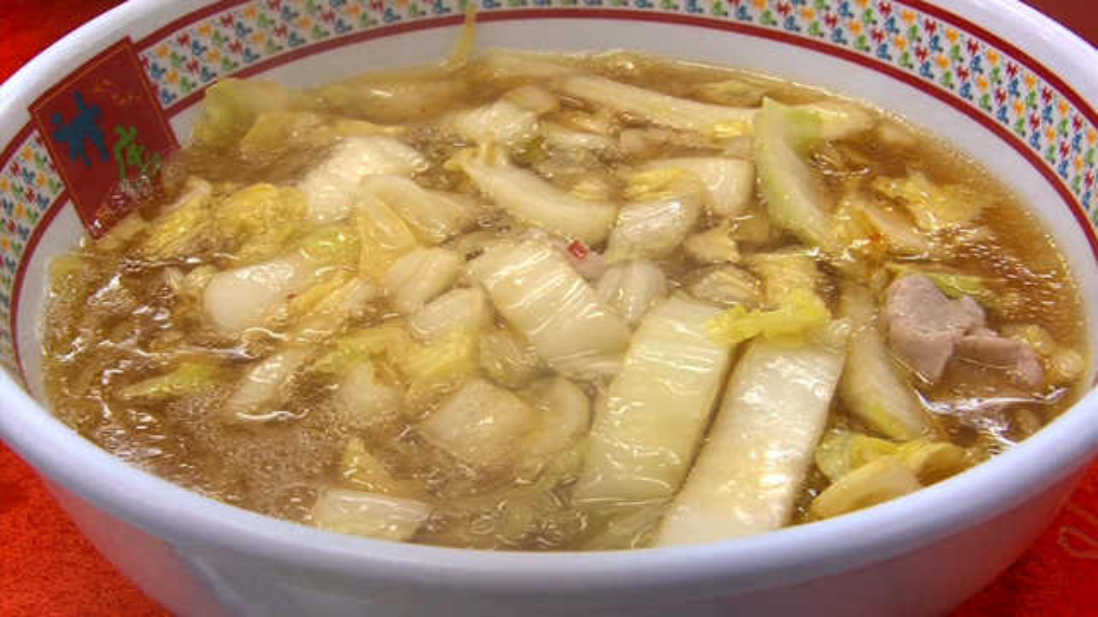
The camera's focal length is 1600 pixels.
How far does the sliced pork piece at column 951, row 333 extend at its longest? -> 1.2 inches.
What's the actual width across the sliced pork piece at column 951, row 333? -> 0.6 inches.
need distance the sliced pork piece at column 951, row 333 to the napa cabbage piece at column 759, row 441 -> 1.9 inches.
